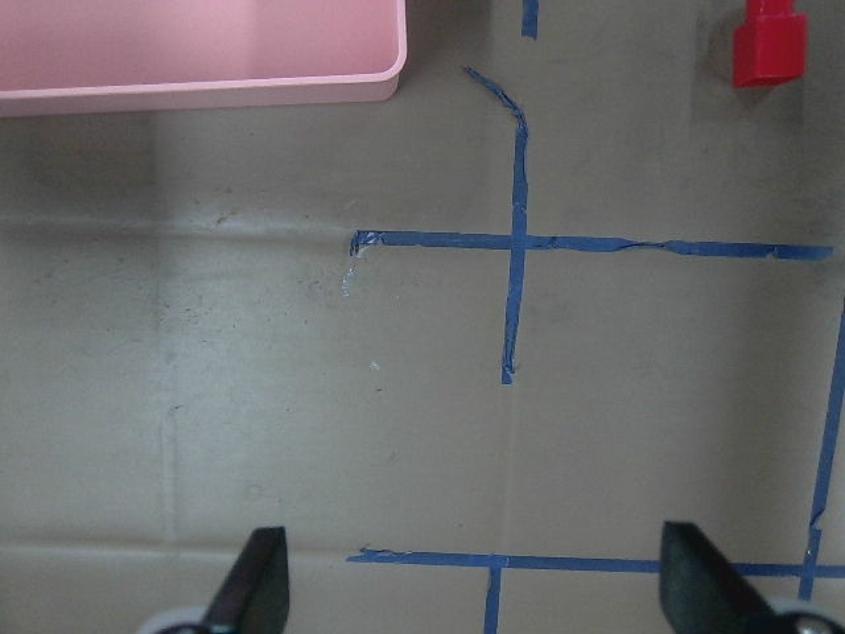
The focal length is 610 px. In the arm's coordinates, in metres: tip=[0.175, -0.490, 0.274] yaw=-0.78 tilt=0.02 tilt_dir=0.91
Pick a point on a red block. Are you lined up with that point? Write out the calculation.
Red block: at (770, 45)
Spot straight below the gripper: (444, 360)
Error right in the picture ≈ 0.205 m
Error up in the picture ≈ 0.200 m
Picture right, in the arm's axes = (cos(yaw), sin(yaw)) = (cos(-0.78), sin(-0.78)) = (0.711, -0.703)
Picture up, in the arm's axes = (-sin(yaw), cos(yaw)) = (0.703, 0.711)
Move = error right · picture right + error up · picture up = 0.205 · (0.711, -0.703) + 0.200 · (0.703, 0.711) = (0.286, -0.002) m
Target = tip + move = (0.175, -0.490) + (0.286, -0.002) = (0.461, -0.492) m
Distance to move = √(0.286² + (-0.002)²) = 0.286 m
Lined up (within 0.02 m)? 0.286 ≥ 0.02, so no
